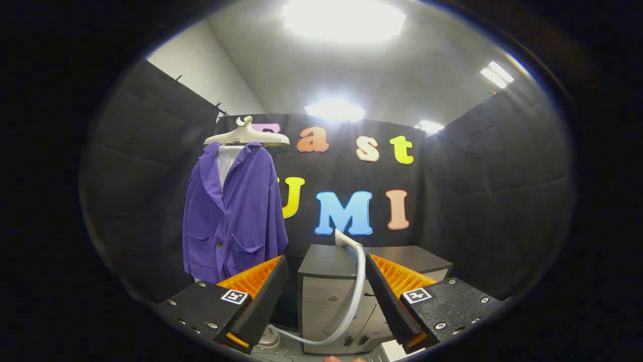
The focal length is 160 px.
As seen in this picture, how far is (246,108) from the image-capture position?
7.253ft

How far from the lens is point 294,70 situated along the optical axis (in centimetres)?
191.4

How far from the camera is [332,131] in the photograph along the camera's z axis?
1.16 metres

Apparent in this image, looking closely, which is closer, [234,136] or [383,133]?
[234,136]

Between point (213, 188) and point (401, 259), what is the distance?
0.71 meters

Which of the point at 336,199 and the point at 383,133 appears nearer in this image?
the point at 336,199

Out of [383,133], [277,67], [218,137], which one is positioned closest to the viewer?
[218,137]

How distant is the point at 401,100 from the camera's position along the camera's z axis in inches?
93.60

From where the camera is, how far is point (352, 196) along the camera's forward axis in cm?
103.6

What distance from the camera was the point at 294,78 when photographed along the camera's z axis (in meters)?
2.13

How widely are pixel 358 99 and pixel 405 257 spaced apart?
301.0cm

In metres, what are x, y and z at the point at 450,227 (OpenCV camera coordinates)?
(0.800, 0.294, 0.819)

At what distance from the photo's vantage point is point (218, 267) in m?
0.36

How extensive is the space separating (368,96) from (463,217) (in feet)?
8.88

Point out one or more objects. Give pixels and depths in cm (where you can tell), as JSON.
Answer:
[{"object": "dark cabinet", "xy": [326, 261], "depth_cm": 51.0}, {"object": "cream hanger", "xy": [246, 134]}, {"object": "purple jacket", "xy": [232, 216], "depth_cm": 42.2}]

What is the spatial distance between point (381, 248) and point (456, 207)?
62.6 centimetres

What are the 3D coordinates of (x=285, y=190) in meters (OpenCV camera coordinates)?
(-0.263, 0.025, 1.029)

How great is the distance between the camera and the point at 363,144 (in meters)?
1.14
